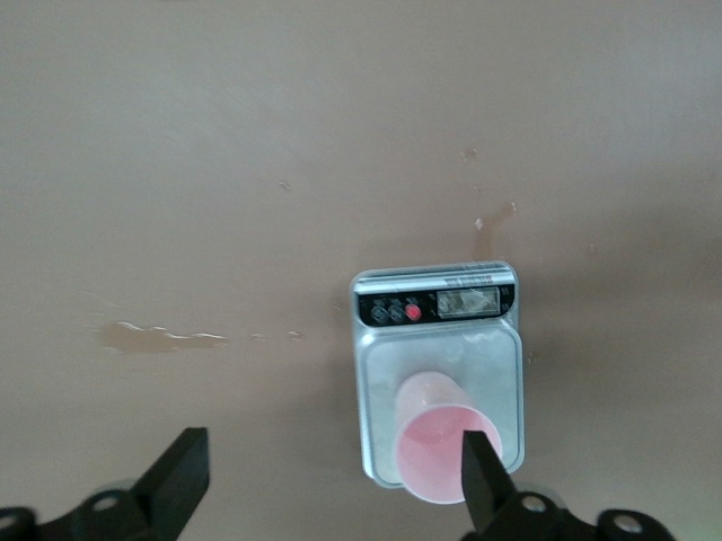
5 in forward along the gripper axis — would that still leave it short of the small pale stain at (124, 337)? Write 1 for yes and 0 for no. 1
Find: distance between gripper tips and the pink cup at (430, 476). 18.9 cm
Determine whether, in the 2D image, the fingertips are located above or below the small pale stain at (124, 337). below
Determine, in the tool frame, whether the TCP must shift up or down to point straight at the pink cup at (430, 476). down
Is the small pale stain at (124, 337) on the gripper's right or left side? left
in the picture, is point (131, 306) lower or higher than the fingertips higher
